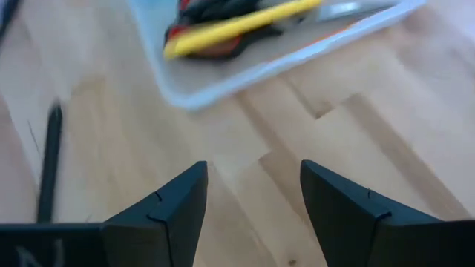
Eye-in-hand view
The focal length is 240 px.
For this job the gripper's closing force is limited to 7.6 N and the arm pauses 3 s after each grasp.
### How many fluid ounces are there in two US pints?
Two US pints equal 32 US fluid ounces.

### is it lined up with the yellow pencil at pixel column 237, row 27 within 3.4 centimetres or not
Write 1 for yes and 0 for no.
0

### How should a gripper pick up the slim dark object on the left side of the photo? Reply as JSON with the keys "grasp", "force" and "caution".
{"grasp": "close the fingers across its narrow width, near the middle", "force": "light", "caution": "approach slowly, since it is blurry and its exact shape is unclear"}

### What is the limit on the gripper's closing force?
7.6 N

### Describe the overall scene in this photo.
A wooden surface with a patchwork of lighter and darker strips fills most of the view, with two black gripper fingers at the bottom edge. At the top is a pale blue tray holding a long yellow item and some dark and red items. A slim dark object lies on the left, and much of the picture is blurry.

